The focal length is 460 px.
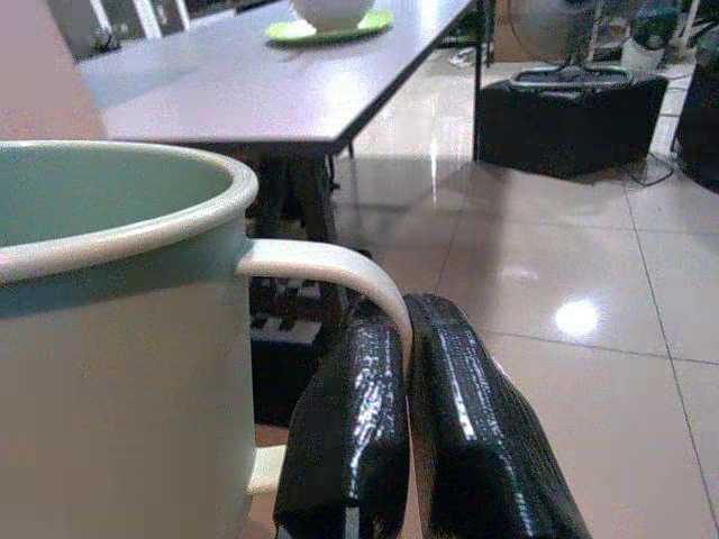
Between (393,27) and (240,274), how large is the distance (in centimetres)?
79.2

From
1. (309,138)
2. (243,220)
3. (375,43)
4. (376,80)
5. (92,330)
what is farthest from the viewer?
(375,43)

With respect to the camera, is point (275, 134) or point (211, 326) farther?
point (275, 134)

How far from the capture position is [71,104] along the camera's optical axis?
0.337 m

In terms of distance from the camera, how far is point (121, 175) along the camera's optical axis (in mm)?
134

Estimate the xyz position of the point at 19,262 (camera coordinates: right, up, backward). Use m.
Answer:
(-0.048, 0.001, -0.064)

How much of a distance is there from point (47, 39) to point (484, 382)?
385mm

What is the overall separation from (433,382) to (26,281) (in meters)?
0.060

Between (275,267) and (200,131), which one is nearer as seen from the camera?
(275,267)

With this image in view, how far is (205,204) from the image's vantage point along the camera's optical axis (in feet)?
0.271

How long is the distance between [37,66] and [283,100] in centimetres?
21.6

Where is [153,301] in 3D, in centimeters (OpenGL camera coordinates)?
(-3.5, -0.5, -7.9)

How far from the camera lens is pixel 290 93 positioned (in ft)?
1.615

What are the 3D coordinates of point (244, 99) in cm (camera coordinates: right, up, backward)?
(-12.7, 18.4, -49.8)

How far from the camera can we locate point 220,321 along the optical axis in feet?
0.310

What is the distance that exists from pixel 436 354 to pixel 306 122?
364 mm

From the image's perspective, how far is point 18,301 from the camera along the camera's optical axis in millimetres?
67

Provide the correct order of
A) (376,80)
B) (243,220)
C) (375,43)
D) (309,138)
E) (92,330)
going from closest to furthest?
1. (92,330)
2. (243,220)
3. (309,138)
4. (376,80)
5. (375,43)

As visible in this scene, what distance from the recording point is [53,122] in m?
0.326

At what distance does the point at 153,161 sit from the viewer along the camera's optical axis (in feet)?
0.435

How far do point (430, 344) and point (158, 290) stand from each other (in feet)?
0.152

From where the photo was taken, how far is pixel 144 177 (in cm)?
13.3
